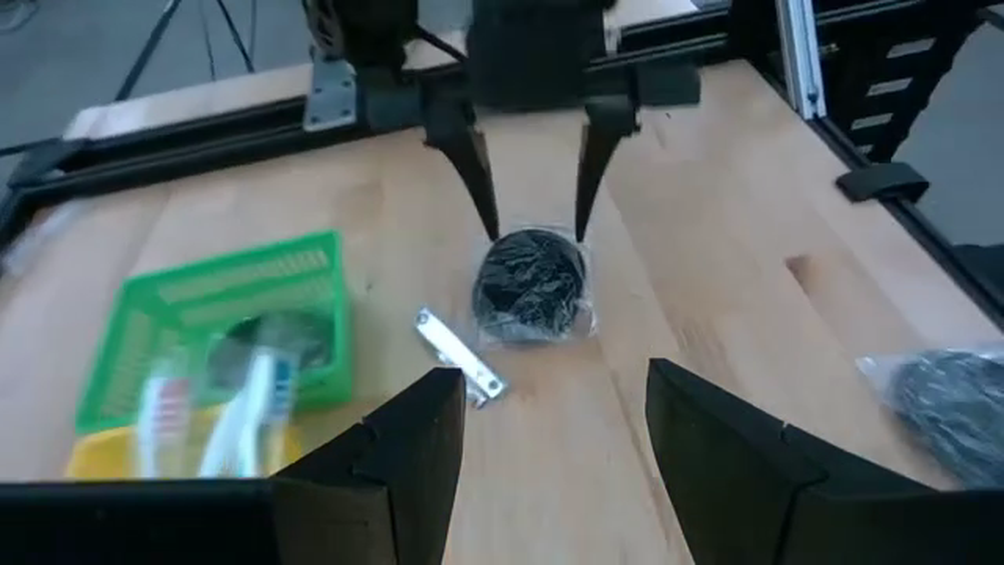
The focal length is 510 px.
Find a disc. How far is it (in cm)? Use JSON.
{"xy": [532, 286], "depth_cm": 35.3}
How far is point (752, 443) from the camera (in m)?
0.069
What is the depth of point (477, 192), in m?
0.302
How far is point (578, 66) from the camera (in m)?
0.220
